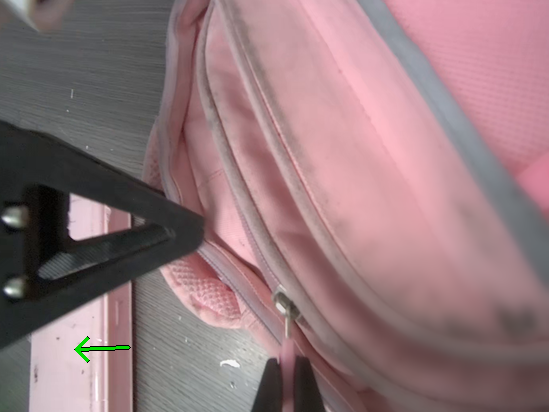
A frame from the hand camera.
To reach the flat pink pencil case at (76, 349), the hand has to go left.
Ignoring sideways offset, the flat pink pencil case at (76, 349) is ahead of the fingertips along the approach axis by 3 inches.
